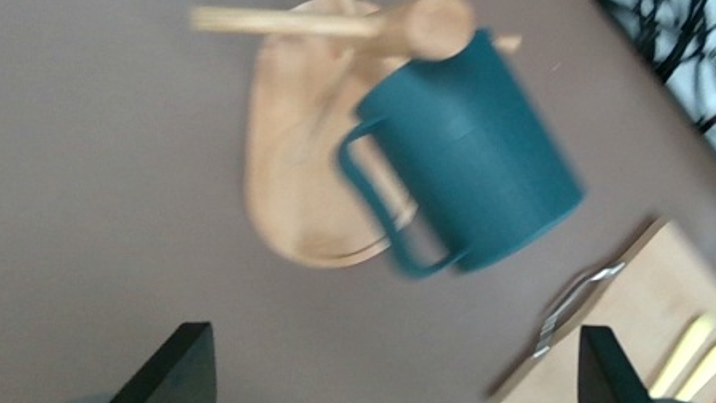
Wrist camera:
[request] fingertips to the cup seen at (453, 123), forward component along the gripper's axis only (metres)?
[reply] Along the gripper's pointing direction, the cup seen at (453, 123) lies ahead of the fingertips by 0.085m.
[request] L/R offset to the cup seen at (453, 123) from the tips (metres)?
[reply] Compared with the fingertips, the cup seen at (453, 123) sits off to the side by 0.017m right.
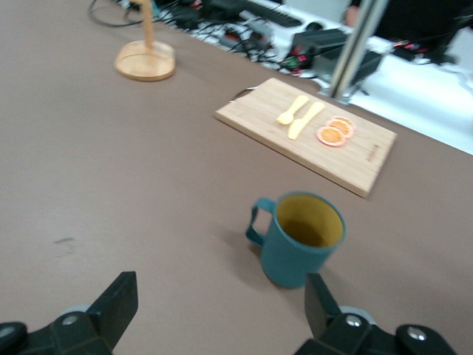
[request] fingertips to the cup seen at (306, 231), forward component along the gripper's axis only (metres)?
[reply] Along the gripper's pointing direction, the cup seen at (306, 231) lies ahead of the fingertips by 0.204m.
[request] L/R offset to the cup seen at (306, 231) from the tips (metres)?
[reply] Compared with the fingertips, the cup seen at (306, 231) sits off to the side by 0.097m right.
